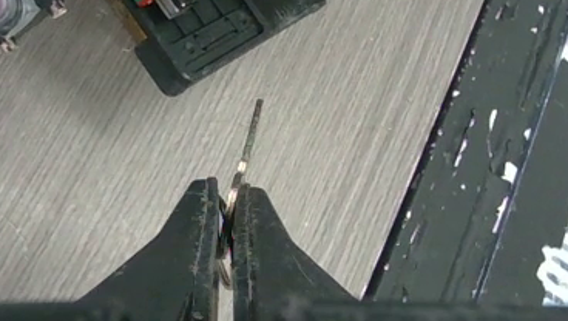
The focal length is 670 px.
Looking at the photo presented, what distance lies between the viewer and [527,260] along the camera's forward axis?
41.3 cm

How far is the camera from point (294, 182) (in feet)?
1.18

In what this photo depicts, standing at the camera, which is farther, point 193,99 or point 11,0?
point 193,99

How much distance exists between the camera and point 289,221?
358 mm

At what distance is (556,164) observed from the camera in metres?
0.43

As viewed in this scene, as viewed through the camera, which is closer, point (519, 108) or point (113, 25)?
point (113, 25)

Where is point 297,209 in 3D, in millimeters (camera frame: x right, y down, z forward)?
(6, 25, 360)

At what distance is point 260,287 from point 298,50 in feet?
0.97

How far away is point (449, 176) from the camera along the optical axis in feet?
1.32

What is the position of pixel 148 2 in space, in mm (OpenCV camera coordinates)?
(-46, -53, 219)

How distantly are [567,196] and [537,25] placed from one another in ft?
0.37

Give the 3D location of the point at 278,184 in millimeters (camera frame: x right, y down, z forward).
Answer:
(-4, 12, 357)

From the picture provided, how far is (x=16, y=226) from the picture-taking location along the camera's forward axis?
0.30 meters

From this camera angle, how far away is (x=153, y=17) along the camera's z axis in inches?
8.74

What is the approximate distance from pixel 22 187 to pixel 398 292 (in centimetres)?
20.8

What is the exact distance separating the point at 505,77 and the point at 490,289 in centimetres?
13.0

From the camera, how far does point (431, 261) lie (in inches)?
15.32

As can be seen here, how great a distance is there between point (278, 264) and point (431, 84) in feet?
1.07

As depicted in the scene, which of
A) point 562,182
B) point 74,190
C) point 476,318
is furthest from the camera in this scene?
point 562,182

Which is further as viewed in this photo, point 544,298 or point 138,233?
point 544,298

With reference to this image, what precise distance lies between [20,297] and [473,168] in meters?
0.26

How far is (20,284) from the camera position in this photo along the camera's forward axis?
0.30m

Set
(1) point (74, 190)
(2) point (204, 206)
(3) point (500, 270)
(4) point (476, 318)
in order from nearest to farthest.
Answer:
(4) point (476, 318)
(2) point (204, 206)
(1) point (74, 190)
(3) point (500, 270)
